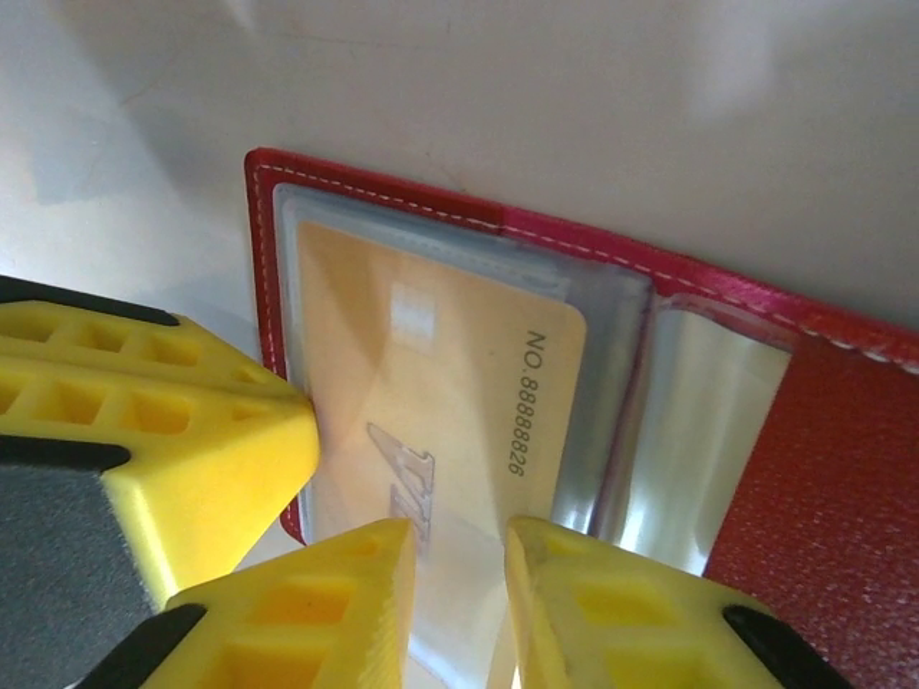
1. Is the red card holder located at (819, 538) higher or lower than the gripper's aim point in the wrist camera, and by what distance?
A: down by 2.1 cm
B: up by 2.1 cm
B
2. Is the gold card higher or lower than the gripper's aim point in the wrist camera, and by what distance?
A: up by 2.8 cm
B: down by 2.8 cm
A
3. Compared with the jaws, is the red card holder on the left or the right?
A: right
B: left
A
